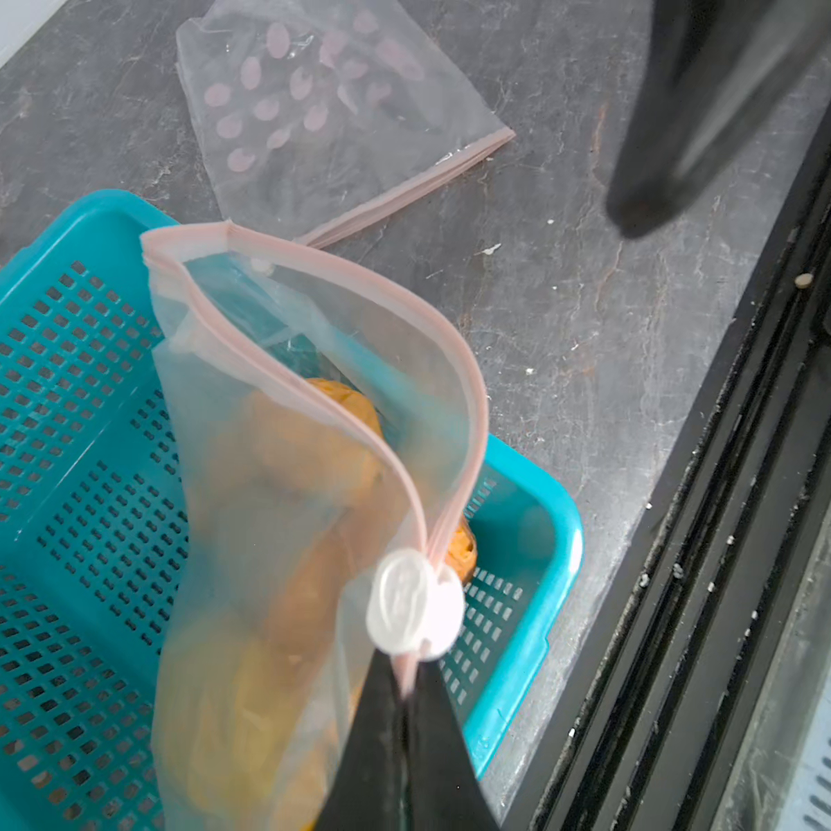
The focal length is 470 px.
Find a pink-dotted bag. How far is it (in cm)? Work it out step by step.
Position in the image: (339, 116)
Edge pixels: (204, 162), (428, 38)
Apparent size = sqrt((428 - 204)^2 + (162 - 38)^2) = 256 px
True size: about 24.1 cm
Depth = focal length * true size / apparent size = 470 * 24.1 / 256 = 44.2 cm
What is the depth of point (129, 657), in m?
0.308
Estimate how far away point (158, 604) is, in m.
0.318
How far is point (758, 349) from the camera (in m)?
0.355
